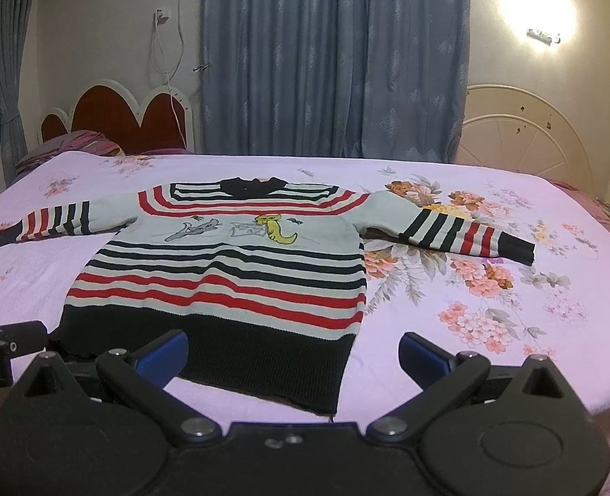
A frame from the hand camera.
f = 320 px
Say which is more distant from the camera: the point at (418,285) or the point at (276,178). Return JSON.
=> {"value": "point at (276,178)"}
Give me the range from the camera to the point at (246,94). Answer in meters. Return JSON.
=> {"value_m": 1.693}
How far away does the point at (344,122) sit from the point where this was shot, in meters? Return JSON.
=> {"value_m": 1.732}
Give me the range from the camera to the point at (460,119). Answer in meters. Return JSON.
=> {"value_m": 1.635}
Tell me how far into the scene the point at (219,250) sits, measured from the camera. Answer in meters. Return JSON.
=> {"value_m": 0.460}
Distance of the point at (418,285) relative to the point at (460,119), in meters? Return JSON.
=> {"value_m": 1.649}
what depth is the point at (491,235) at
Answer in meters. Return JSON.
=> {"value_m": 0.525}
